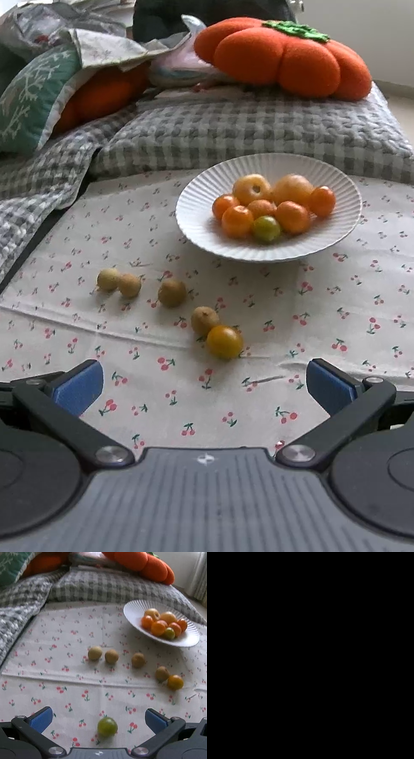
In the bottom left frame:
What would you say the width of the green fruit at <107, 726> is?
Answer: It's about 0.028m across.
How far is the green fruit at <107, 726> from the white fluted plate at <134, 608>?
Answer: About 0.318m, straight-line.
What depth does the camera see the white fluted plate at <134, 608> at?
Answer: The camera is 0.360m from the white fluted plate at <134, 608>.
